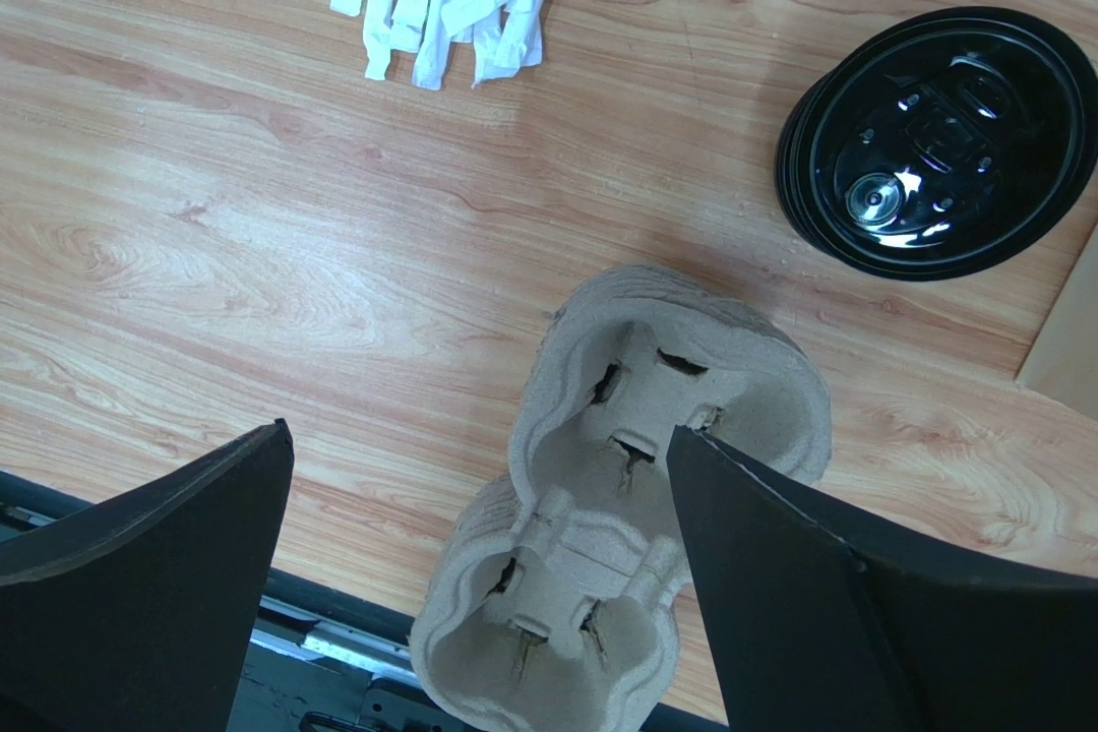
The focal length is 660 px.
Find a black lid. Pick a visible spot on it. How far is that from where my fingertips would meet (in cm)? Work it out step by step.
Where the fingertips would meet: pixel (477, 439), depth ≈ 14.9 cm
Black lid: pixel (938, 145), depth ≈ 23.4 cm
Ahead = object depth - fingertip depth = 23.4 - 14.9 = 8.5 cm
Right of the fingertips ≈ 16.6 cm
Down from the fingertips ≈ -9.6 cm
Total distance = √(ahead² + right² + down²) = √(8.5² + 16.6² + (-9.6)²) = 21.0 cm
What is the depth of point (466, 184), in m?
0.332
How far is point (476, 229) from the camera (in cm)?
33.7
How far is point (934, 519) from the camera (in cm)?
33.3
